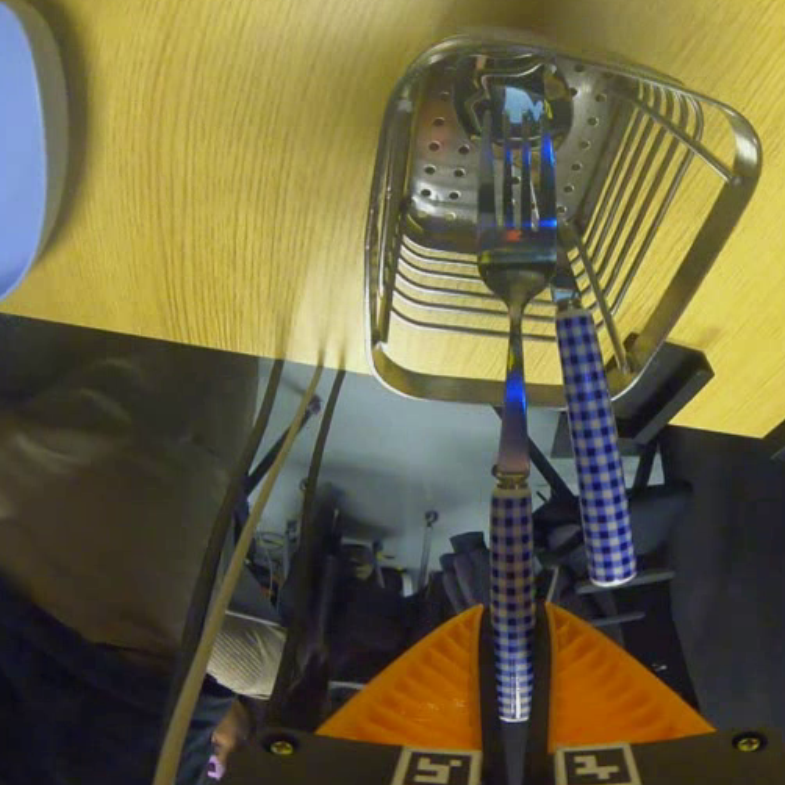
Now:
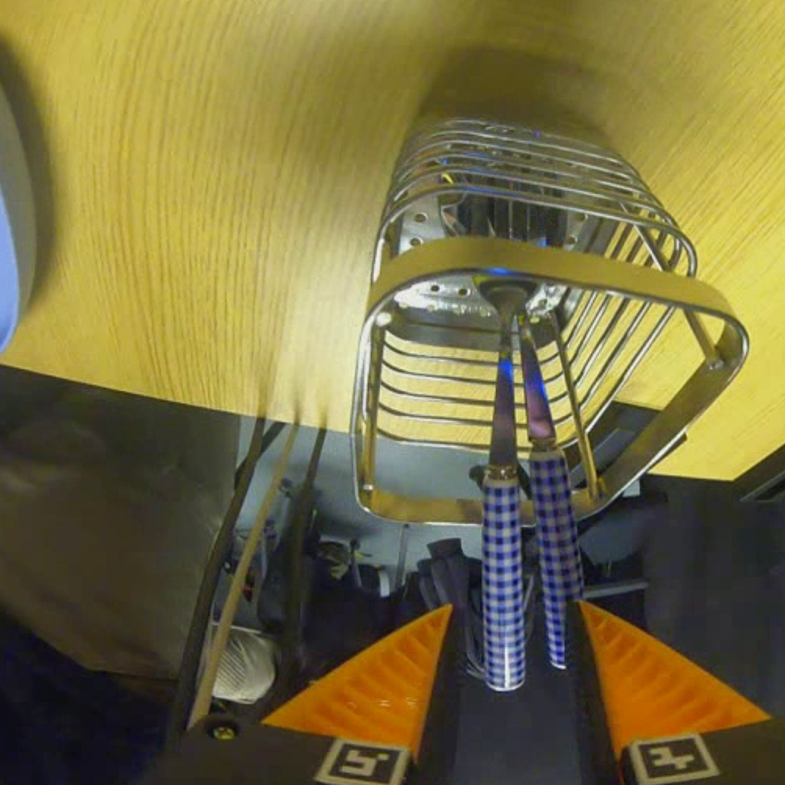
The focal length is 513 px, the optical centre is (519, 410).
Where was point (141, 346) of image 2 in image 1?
[159, 284]
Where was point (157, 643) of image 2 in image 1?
[160, 615]
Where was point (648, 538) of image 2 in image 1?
[675, 529]
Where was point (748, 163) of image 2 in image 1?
[747, 78]
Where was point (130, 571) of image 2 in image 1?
[136, 538]
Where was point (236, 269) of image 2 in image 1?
[259, 192]
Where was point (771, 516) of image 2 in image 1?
out of view
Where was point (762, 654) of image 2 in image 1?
out of view
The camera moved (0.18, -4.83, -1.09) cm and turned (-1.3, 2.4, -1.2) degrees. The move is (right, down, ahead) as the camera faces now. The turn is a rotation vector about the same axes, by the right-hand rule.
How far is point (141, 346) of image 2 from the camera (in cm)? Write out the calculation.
Match in image 1: (159, 284)
Lens distortion: too large to triangulate
Depth ≈ 22.6 cm
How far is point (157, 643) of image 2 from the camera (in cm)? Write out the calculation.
Match in image 1: (160, 615)
Lens distortion: too large to triangulate
Depth ≈ 29.0 cm
